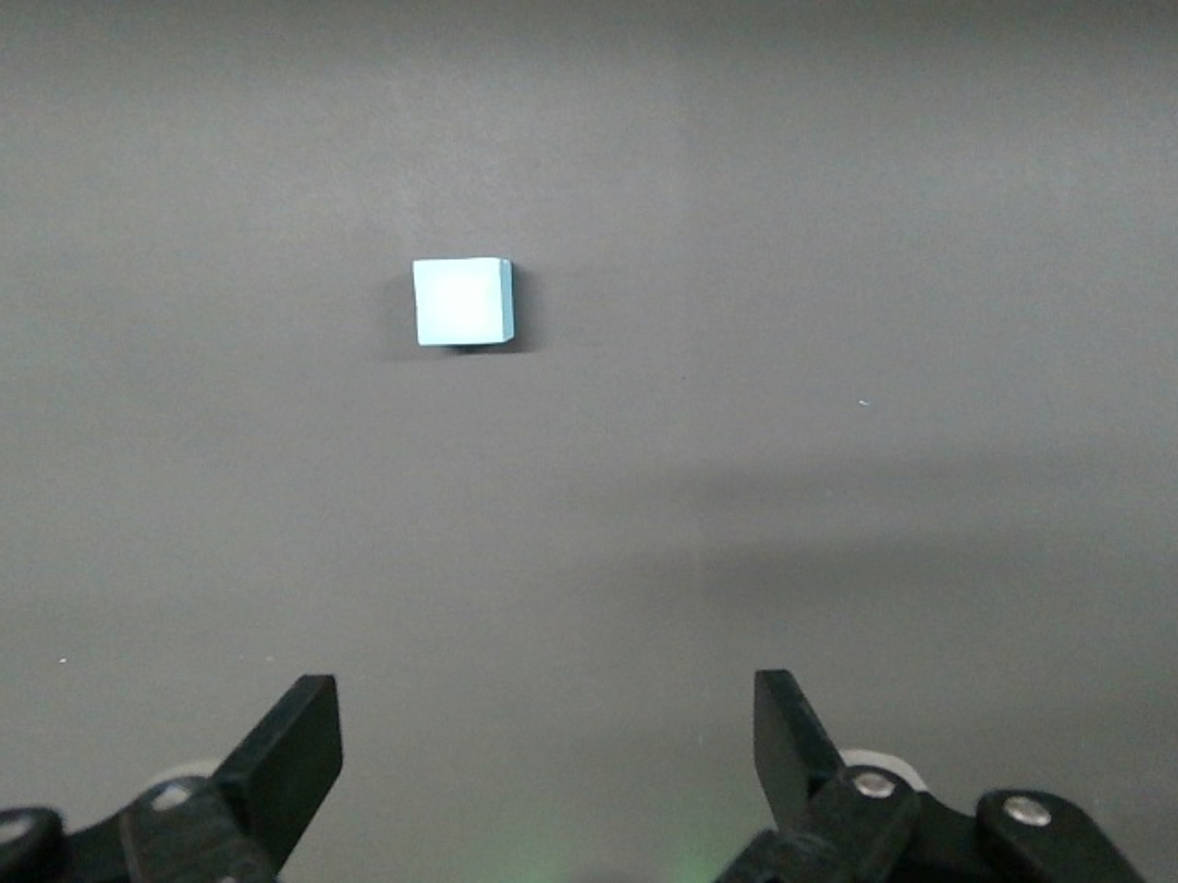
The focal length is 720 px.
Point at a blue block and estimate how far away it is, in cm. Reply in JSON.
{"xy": [464, 293], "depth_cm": 50.6}
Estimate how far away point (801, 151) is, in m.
0.529
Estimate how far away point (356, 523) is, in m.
0.596
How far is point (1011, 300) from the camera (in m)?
0.549
